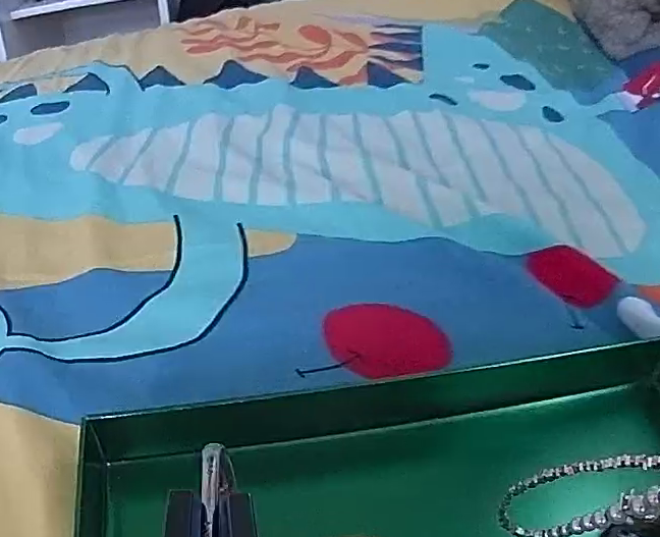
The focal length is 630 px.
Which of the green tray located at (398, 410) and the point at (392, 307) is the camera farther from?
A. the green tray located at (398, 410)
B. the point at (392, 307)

B

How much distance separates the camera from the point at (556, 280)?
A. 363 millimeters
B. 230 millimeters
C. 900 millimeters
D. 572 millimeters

A

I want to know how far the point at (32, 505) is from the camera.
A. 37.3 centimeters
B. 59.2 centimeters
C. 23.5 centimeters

C

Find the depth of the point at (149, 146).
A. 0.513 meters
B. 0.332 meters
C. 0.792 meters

A

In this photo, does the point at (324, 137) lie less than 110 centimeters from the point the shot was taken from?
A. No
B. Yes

B

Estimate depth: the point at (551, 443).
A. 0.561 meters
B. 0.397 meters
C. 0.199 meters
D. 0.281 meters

D

